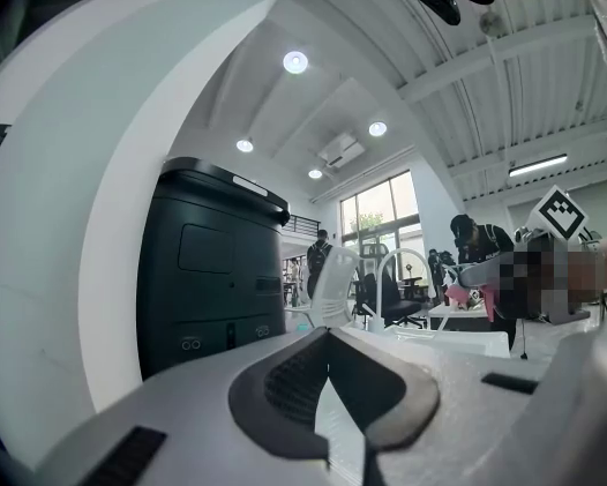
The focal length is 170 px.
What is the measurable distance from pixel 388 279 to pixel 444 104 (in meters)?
2.179

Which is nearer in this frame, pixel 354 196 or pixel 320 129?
pixel 320 129

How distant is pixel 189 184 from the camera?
0.445m

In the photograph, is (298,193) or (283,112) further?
(298,193)

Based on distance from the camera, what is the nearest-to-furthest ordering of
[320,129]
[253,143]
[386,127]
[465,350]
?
[465,350] < [386,127] < [320,129] < [253,143]

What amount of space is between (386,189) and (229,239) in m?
5.824

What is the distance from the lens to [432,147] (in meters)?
1.722

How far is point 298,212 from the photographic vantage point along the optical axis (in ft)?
21.841

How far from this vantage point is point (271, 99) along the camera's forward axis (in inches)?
141.04

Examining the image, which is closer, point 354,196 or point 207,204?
point 207,204

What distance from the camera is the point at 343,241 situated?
6.362 metres

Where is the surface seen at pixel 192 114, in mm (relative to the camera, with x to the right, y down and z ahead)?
(-3278, -3646, 3977)

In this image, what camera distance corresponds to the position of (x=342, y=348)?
8.6 cm

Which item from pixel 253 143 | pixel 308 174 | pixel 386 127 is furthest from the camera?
pixel 308 174

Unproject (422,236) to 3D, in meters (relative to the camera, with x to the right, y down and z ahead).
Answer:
(3.116, -0.191, 3.948)

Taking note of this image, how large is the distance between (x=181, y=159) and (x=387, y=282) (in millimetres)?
1881

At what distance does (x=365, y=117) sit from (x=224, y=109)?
3752 millimetres

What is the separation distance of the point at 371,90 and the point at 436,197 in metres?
3.800

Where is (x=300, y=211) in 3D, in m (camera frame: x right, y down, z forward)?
(-0.120, -1.213, 6.719)

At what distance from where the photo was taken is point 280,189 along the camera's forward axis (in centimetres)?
617.3

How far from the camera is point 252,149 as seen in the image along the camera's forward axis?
502.2 centimetres

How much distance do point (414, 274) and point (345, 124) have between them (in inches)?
173.99

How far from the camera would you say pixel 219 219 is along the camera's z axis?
1.631 ft
